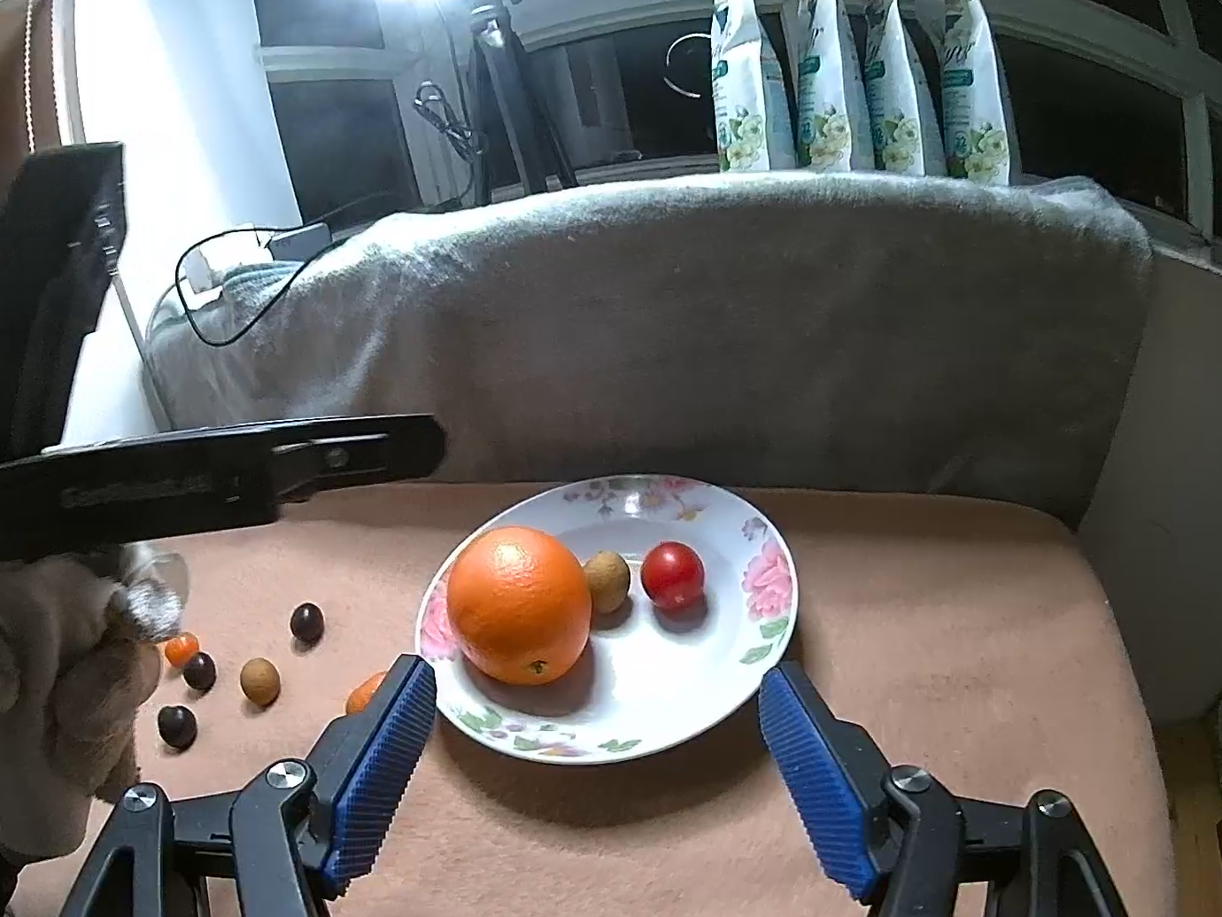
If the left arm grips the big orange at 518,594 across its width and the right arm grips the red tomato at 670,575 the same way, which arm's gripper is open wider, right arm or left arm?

left arm

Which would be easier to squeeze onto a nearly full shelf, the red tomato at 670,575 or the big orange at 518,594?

the red tomato

